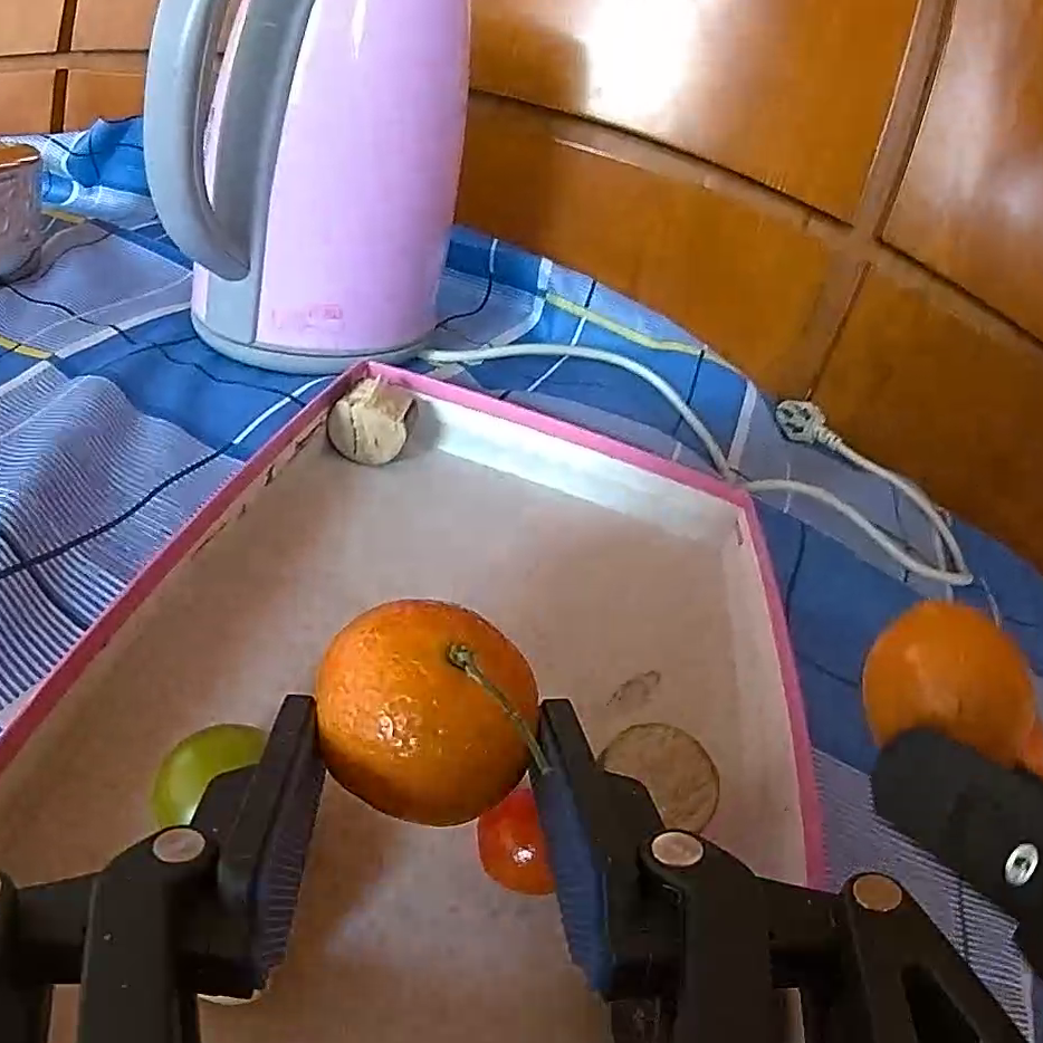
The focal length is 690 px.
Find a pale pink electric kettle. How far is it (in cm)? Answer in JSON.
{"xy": [336, 137], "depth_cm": 27.3}
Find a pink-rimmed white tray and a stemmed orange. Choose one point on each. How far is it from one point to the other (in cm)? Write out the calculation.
Pink-rimmed white tray: at (654, 528), depth: about 28.9 cm
Stemmed orange: at (426, 713), depth: about 10.1 cm
Gap in the image plane: about 10.5 cm
Depth gap = 28.9 - 10.1 = 18.8 cm
Straight-line distance = sqrt(gap in the image plane^2 + depth gap^2) = sqrt(10.5^2 + 18.8^2) = 21.5 cm
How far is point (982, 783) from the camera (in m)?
0.073
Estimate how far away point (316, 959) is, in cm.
12.7
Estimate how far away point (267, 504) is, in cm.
23.3
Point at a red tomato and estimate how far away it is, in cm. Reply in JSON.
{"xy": [512, 847], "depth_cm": 13.9}
